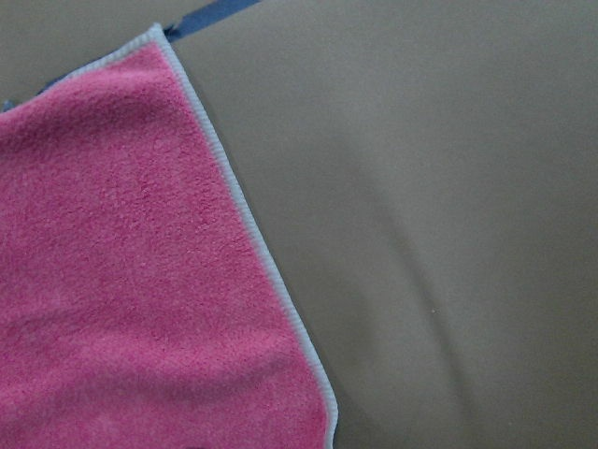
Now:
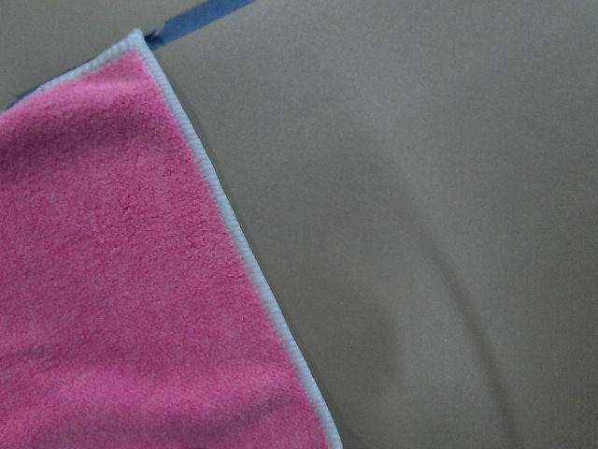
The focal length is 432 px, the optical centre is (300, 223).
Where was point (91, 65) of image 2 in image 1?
[114, 55]
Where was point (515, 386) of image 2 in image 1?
[497, 355]
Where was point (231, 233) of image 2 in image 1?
[239, 210]
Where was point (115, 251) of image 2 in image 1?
[133, 225]
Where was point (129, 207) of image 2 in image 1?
[147, 185]
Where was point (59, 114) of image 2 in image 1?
[86, 99]
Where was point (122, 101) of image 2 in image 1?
[143, 88]
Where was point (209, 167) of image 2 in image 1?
[220, 150]
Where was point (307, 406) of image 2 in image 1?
[307, 369]
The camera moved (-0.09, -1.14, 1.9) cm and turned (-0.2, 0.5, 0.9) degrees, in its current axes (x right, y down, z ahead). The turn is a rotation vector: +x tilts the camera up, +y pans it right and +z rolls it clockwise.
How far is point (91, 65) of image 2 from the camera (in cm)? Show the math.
Match in image 1: (114, 55)
Lens distortion: small
Corrected for the turn = (114, 55) rotated by (0.2, -0.5, -0.9) degrees = (107, 56)
Shift in x = 107 - 91 = 16 px
Pixels from centre = 107 - 300 = -193 px
Depth = (focal length * move right - pixels from centre * move ahead) / shift = (432 * (-0.09) - (-193) * 1.9) / 16 = (-38.88 - (-366.7)) / 16 = 327.82 / 16 = 20.5 cm
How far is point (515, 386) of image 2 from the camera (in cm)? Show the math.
Match in image 1: (497, 355)
Lens distortion: small
Corrected for the turn = (497, 355) rotated by (0.2, -0.5, -0.9) degrees = (494, 350)
Shift in y = 350 - 386 = -36 px
Pixels from centre = 350 - 223 = 127 px
Depth = (focal length * move down - pixels from centre * move ahead) / shift = (432 * (-1.14) - 127 * 1.9) / (-36) = (-492.48 - 241.3) / (-36) = -733.78 / (-36) = 20.4 cm
